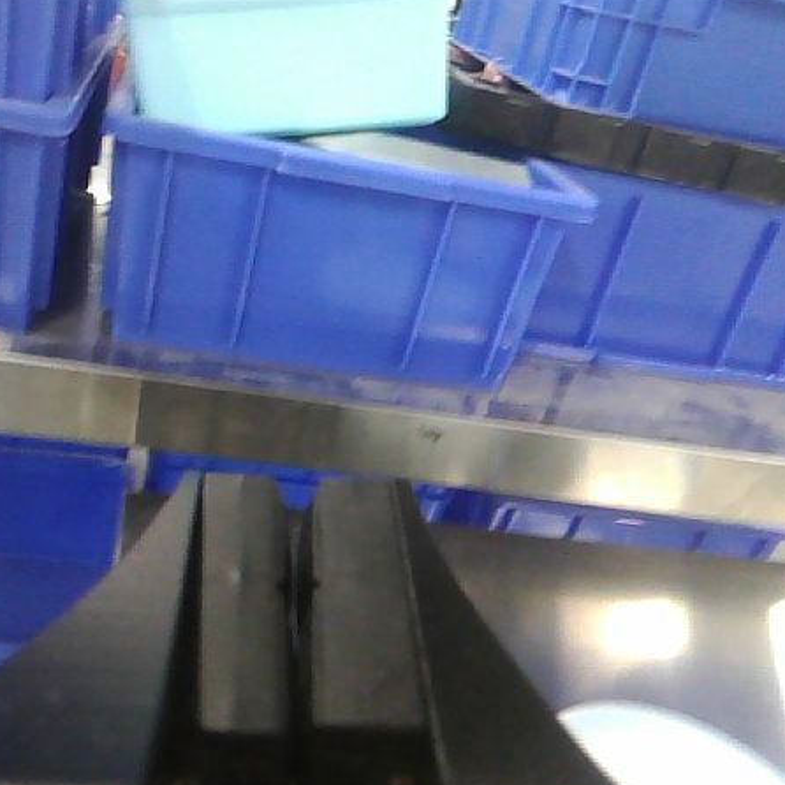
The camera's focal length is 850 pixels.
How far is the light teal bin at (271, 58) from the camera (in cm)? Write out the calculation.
Physical size ≈ 21.9 cm
Opposite edges: (131, 67), (447, 47)
Size in pixels = sqrt((447 - 131)^2 + (67 - 47)^2) = 317 px
Distance = focal length * physical size / size in pixels = 850 * 21.9 / 317 = 58.7 cm
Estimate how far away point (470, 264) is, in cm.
62.2
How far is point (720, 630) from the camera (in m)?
0.634
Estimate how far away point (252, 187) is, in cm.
56.5
